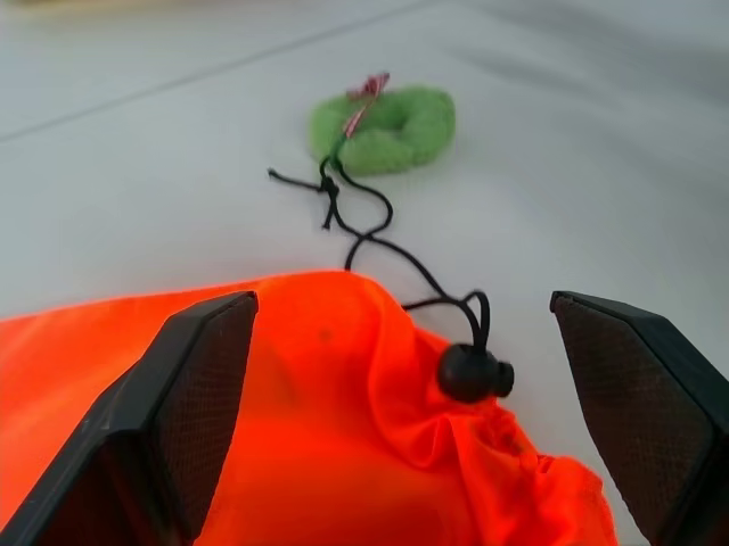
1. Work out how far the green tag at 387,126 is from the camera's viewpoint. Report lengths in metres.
0.241 m
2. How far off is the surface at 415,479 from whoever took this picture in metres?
0.134 m
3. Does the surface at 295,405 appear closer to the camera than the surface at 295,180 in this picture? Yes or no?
yes
